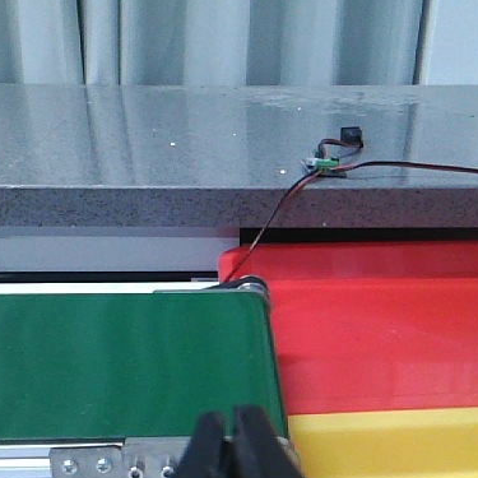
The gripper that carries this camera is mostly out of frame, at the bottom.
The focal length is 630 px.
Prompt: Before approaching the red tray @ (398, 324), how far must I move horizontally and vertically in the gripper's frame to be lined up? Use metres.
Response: 0.138 metres right and 0.142 metres down

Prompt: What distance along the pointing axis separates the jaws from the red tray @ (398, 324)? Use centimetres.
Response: 38.4 centimetres

